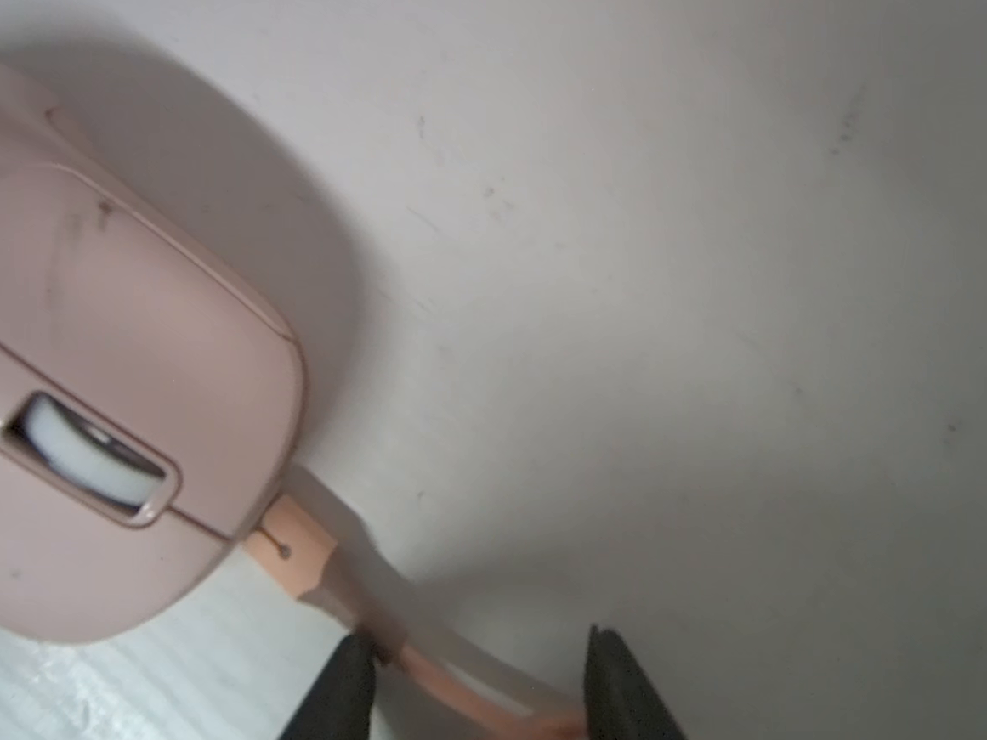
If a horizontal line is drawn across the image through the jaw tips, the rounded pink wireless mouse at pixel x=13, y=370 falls above it.
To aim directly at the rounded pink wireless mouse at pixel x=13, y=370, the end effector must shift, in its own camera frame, up.
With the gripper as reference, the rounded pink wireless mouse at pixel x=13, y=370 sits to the left.
